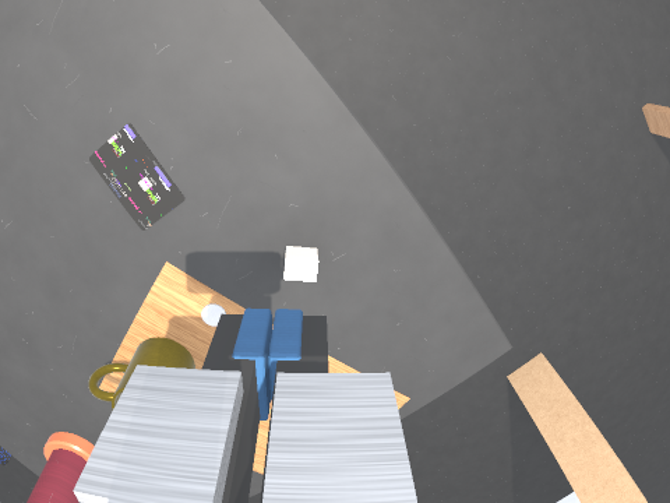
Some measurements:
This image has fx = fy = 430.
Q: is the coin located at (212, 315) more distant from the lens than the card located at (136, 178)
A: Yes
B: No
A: A: Yes
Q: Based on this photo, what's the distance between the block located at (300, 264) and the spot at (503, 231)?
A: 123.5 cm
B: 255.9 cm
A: A: 123.5 cm
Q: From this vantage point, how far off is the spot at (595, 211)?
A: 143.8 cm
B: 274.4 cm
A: A: 143.8 cm
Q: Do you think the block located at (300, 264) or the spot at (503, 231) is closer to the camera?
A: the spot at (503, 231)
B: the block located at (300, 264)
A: B: the block located at (300, 264)
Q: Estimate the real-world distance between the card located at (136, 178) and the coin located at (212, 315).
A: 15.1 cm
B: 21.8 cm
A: A: 15.1 cm
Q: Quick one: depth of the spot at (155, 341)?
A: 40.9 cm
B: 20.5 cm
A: A: 40.9 cm
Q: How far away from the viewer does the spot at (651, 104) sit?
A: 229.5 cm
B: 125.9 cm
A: B: 125.9 cm
